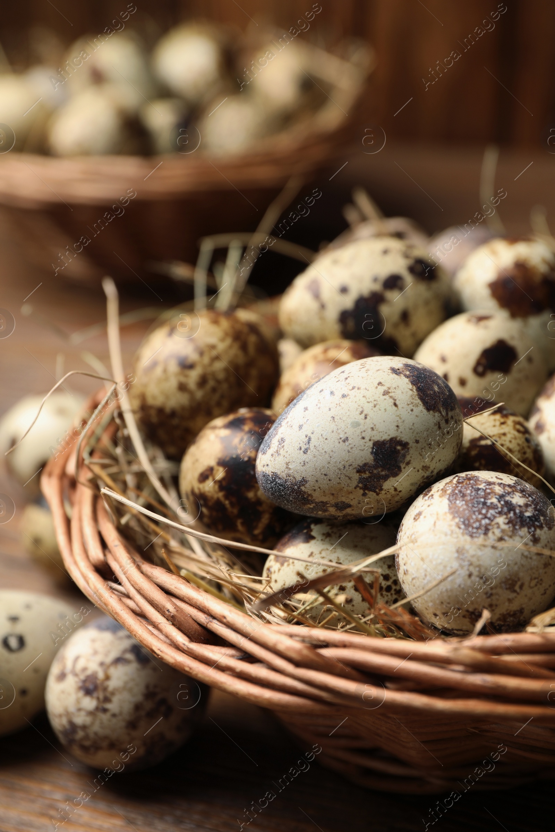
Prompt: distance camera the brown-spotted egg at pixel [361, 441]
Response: 172 millimeters

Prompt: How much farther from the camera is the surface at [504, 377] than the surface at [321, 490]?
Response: 28 millimeters

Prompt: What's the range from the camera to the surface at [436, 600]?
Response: 165 millimeters

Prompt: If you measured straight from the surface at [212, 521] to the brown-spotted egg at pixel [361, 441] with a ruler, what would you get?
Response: 38 millimeters

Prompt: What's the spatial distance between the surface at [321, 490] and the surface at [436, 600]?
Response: 24 millimeters

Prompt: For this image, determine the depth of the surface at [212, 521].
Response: 198 millimeters

